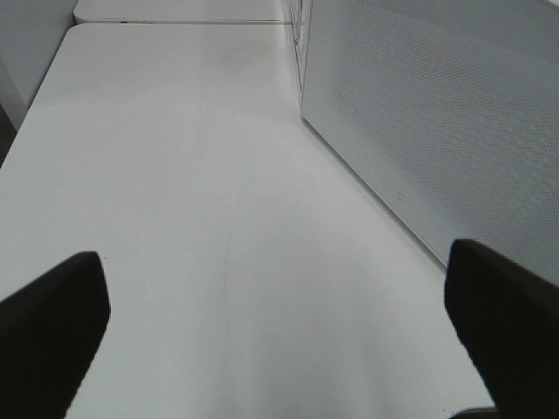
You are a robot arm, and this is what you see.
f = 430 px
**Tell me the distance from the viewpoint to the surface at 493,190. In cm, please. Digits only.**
33.0

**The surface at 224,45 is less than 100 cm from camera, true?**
yes

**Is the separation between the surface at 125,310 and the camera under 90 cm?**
yes

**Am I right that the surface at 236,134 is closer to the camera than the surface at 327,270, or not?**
no

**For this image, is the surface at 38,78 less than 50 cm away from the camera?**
no

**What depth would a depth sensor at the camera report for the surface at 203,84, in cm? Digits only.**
61.3

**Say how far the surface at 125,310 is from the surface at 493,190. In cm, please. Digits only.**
32.0

